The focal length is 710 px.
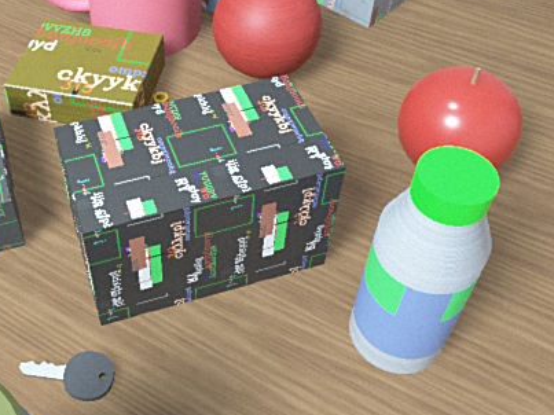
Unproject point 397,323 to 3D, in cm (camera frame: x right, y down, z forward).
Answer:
(5.2, 5.1, 32.9)

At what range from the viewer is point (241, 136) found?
34.4 centimetres

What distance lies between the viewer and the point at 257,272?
1.242 feet

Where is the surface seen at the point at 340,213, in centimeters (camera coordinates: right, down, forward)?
(3.6, 0.3, 42.2)

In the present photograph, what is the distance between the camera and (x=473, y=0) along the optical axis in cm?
56.9

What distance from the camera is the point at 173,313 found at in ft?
1.214

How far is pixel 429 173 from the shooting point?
0.284 m

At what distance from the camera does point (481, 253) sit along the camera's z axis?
0.300 m

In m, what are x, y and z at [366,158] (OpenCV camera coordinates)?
(0.054, -0.030, 0.452)

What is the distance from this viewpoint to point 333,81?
1.630ft

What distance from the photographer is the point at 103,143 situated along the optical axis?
1.097ft

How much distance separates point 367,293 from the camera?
1.102 ft
